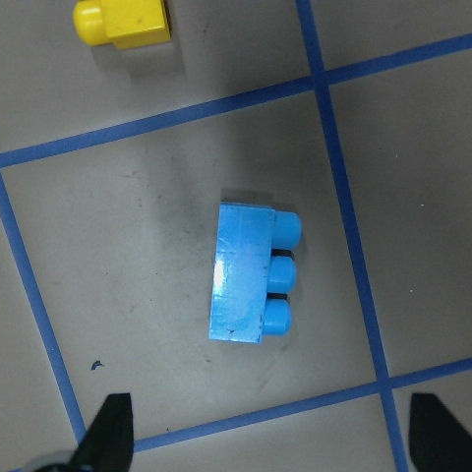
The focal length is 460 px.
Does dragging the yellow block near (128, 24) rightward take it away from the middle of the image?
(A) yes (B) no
(B)

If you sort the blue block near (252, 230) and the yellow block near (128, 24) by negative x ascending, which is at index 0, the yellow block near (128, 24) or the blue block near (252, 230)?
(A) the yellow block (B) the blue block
(B)

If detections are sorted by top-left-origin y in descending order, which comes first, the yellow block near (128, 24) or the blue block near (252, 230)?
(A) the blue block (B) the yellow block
(A)

